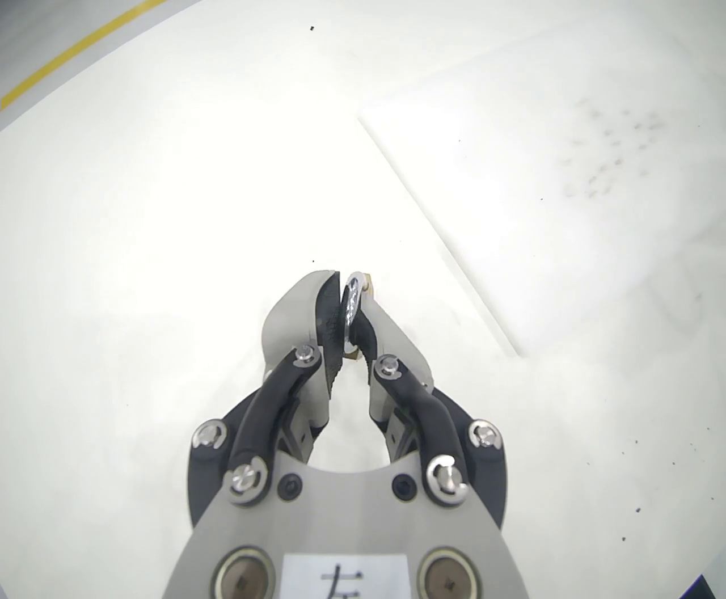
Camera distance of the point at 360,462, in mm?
About 158 millimeters
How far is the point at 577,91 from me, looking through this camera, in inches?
About 7.6 inches
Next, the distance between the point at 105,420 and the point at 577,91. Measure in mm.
About 407 millimeters
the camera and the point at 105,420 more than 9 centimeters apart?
Yes
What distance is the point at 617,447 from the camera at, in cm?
About 16.1 centimeters
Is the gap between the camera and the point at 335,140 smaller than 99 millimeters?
No
